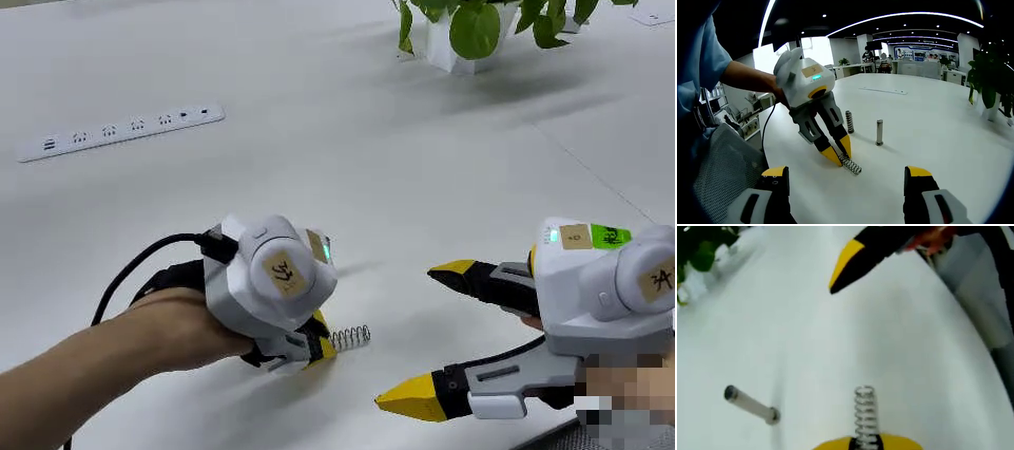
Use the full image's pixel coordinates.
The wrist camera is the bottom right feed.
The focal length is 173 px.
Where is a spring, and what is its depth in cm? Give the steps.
Position in the image: (865, 410)
Edge pixels: (855, 419), (878, 419)
Size in pixels = 878 - 855 = 23 px
Actual size: about 1.8 cm
Distance from the camera = focal length * actual size / size in pixels = 173 * 1.8 / 23 = 13.5 cm
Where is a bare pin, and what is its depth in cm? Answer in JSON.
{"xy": [752, 405], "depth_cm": 10.2}
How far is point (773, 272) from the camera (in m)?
0.281
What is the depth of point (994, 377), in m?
0.133
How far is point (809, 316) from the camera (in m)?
0.196
